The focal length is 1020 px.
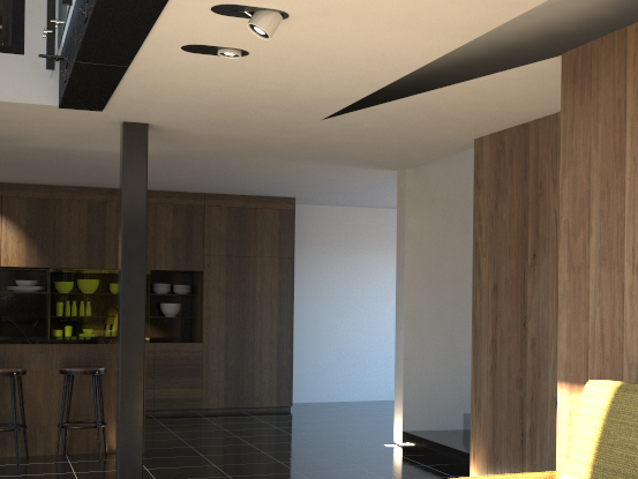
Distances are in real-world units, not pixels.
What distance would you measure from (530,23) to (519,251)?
1929 millimetres

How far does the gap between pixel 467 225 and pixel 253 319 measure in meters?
3.83

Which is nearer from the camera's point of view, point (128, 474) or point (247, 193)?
point (128, 474)

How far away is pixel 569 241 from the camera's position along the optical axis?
502 centimetres

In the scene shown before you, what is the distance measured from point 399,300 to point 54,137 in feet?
11.6

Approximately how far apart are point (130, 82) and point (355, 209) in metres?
8.18

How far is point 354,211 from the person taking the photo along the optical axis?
46.8 feet

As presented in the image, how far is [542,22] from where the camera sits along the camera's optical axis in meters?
5.77

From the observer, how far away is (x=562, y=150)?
5.12 meters

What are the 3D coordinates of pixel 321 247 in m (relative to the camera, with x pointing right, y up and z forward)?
(0.04, -0.11, 14.09)

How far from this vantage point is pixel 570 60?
508 centimetres

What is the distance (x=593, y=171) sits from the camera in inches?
190

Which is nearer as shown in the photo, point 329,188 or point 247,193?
point 329,188

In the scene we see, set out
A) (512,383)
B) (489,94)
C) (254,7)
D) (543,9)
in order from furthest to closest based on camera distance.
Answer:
(512,383) > (489,94) > (543,9) > (254,7)

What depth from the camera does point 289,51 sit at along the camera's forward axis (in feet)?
17.5

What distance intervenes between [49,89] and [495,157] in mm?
3177

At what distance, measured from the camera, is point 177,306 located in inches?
515

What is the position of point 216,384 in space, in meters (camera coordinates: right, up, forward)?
(-1.25, -1.79, 12.68)

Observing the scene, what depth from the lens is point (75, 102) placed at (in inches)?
270

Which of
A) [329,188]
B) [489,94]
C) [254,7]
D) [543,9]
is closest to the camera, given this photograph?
[254,7]

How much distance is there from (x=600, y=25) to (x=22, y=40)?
3.82 meters

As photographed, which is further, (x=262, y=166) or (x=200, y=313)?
(x=200, y=313)

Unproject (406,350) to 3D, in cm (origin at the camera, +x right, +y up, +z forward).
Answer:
(85, -107, 984)
